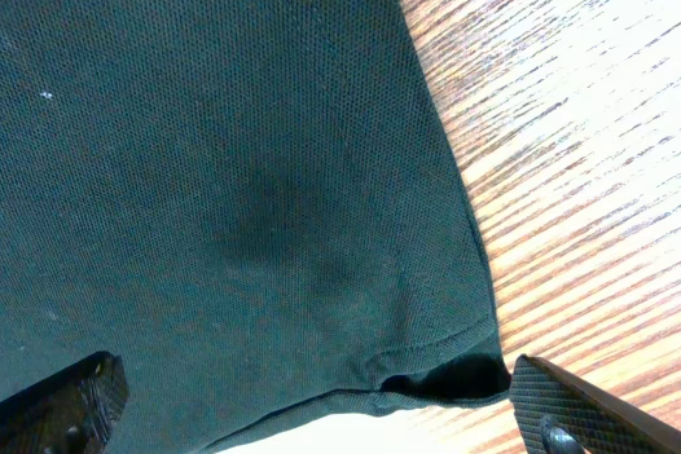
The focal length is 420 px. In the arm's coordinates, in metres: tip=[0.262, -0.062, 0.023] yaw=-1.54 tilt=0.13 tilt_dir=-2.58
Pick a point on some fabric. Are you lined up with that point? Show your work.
Fabric: pixel (190, 212)
Going straight down, the gripper lands at: (311, 277)
Error right in the image: about -0.032 m
Error up in the image: about 0.022 m
Image right, in the arm's axes = (cos(yaw), sin(yaw)) = (cos(-1.54), sin(-1.54)) = (0.031, -1.000)
Image up, in the arm's axes = (-sin(yaw), cos(yaw)) = (1.000, 0.031)
Move = error right * image right + error up * image up = -0.032 * (0.031, -1.000) + 0.022 * (1.000, 0.031) = (0.021, 0.033) m
New position = tip + move = (0.262, -0.062) + (0.021, 0.033) = (0.283, -0.029) m
Distance to move = sqrt(0.021^2 + 0.033^2) = 0.039 m
Lined up (within 0.02 m)? 0.039 >= 0.02, so no
